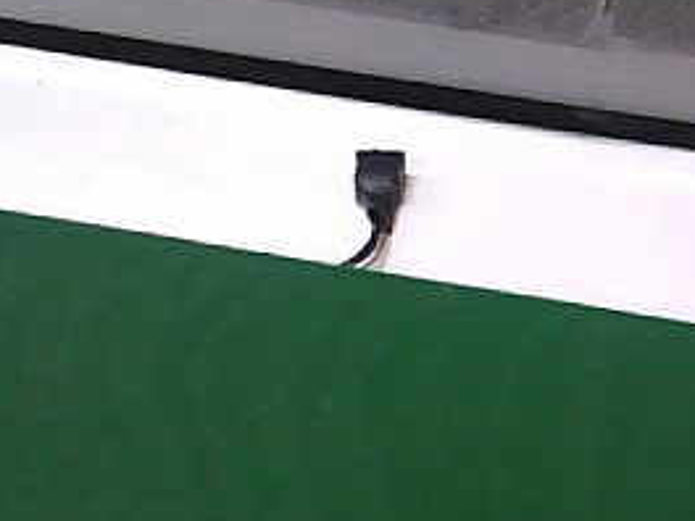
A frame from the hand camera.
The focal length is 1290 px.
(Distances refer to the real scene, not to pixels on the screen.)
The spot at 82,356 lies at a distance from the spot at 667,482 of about 7 in.
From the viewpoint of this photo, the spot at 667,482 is 14 in away.
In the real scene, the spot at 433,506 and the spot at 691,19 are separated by 10 in, point to point.
